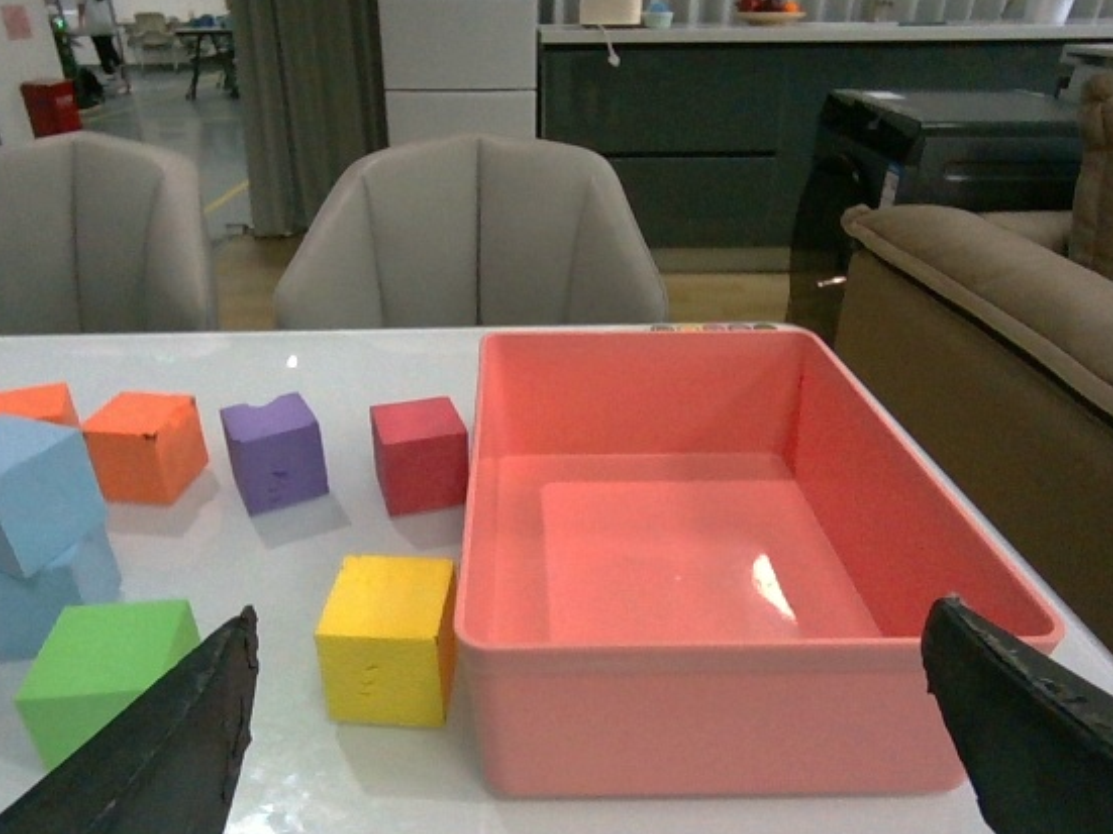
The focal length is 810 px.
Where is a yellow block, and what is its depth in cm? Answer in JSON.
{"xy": [384, 637], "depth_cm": 37.8}
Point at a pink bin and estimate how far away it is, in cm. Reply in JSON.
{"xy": [716, 540], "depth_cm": 54.2}
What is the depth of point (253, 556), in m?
0.540
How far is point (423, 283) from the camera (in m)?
1.073
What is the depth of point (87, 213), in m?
1.070
